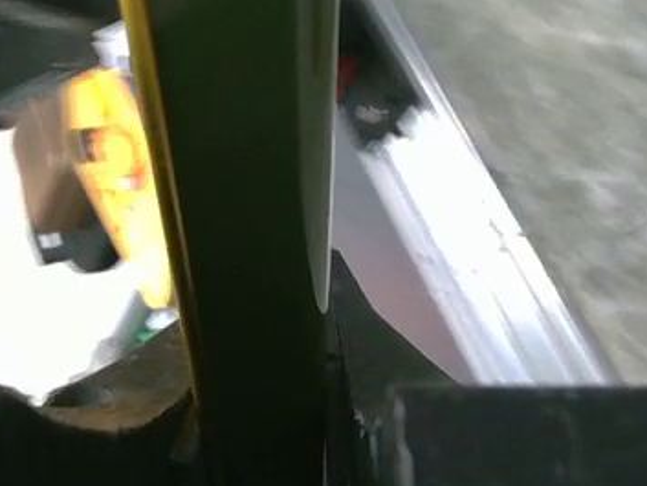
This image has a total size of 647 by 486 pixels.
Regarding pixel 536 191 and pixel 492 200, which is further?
pixel 492 200

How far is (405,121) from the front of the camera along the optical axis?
478 mm

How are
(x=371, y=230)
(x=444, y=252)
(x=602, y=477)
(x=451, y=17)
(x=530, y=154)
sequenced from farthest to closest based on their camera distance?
(x=371, y=230), (x=444, y=252), (x=451, y=17), (x=530, y=154), (x=602, y=477)

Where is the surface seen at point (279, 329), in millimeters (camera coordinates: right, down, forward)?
(-4, 9, 74)

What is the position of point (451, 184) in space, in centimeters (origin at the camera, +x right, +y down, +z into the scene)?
(8.1, -3.8, 45.6)

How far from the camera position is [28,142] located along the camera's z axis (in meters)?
1.04

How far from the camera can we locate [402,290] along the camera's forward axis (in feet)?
1.70

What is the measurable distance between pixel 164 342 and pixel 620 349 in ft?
1.11

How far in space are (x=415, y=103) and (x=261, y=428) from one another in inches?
16.03

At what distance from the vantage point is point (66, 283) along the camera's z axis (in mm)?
1225

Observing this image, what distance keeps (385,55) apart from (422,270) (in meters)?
0.15

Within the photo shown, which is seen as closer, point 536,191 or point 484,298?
point 536,191

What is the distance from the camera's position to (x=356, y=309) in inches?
4.20

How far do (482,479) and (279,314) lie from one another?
42mm

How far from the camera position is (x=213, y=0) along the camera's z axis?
48 millimetres

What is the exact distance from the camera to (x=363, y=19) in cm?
48.3

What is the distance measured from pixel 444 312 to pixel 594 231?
13.5cm

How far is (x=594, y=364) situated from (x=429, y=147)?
16.4 centimetres

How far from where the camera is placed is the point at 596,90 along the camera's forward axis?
35.7cm

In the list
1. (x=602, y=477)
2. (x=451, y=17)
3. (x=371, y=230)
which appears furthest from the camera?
(x=371, y=230)

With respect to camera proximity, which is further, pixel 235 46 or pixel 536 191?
pixel 536 191

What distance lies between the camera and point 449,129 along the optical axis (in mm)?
448

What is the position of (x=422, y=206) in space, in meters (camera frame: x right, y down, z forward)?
(0.066, -0.025, 0.481)
